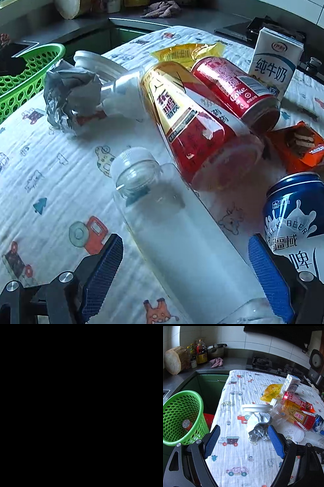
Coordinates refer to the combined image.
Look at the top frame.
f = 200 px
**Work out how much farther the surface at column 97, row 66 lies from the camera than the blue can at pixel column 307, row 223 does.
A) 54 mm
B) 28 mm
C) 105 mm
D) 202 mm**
C)

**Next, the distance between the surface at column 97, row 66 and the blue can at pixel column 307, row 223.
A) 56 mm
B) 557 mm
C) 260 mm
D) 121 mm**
C)

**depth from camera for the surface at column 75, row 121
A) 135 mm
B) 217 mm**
B)

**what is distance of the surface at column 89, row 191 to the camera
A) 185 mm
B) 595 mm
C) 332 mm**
A)

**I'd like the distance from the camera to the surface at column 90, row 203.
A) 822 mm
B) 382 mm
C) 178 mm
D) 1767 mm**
C)

